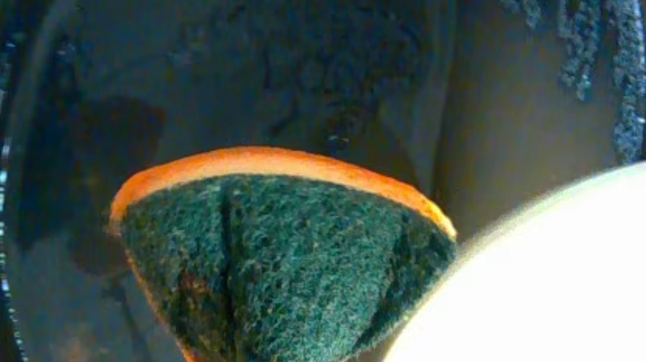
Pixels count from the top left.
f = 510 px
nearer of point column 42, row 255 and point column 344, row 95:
Point column 42, row 255
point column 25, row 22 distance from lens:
13.5 cm
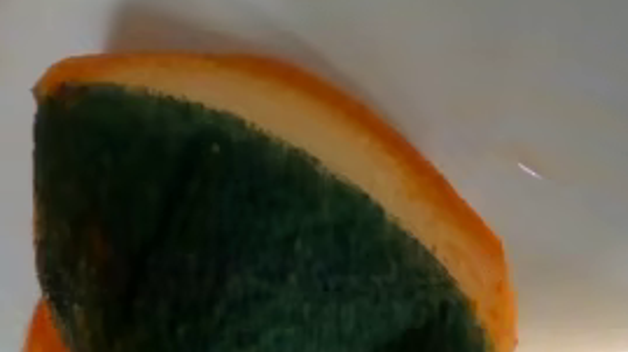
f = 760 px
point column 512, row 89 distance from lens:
10.7 cm
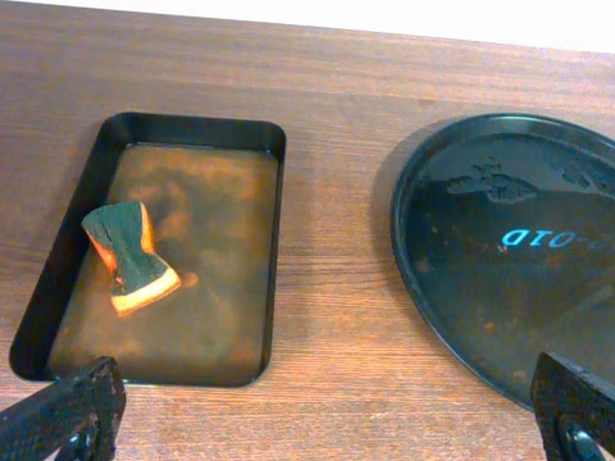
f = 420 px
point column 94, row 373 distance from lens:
8.7 cm
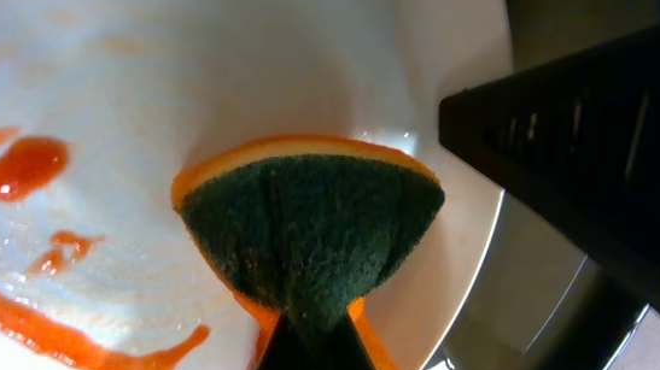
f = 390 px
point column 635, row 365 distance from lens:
26.5 cm
